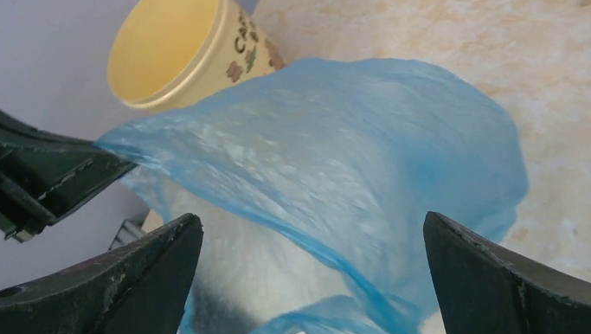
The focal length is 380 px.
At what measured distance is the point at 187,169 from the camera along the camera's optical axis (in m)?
0.299

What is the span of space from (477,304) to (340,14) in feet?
2.339

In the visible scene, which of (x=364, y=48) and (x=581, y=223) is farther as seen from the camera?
(x=364, y=48)

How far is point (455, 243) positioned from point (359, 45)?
61.5 centimetres

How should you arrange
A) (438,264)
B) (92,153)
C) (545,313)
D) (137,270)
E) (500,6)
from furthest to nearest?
1. (500,6)
2. (92,153)
3. (438,264)
4. (137,270)
5. (545,313)

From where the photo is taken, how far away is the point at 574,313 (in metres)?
0.059

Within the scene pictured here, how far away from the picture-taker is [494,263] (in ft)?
0.289

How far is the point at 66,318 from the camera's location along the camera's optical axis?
72 mm

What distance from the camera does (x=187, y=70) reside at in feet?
1.639

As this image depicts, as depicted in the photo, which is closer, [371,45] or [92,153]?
[92,153]

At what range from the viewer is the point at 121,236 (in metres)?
0.853

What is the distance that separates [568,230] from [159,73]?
25.84 inches

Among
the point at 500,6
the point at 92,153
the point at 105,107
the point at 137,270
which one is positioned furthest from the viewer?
the point at 105,107

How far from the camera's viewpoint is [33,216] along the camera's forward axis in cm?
30.3

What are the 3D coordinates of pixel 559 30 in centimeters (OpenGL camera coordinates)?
(36.9, 19.1, -49.3)

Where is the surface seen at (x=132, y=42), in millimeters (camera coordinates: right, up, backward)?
(-267, 205, -634)

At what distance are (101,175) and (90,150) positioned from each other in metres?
0.023

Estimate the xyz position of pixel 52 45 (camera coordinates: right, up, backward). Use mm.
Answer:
(-414, 208, -663)

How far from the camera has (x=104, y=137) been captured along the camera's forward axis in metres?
0.318

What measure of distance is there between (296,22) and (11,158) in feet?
2.005

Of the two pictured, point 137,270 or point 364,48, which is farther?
point 364,48

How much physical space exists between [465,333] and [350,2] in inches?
28.35

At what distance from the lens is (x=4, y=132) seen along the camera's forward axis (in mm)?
291
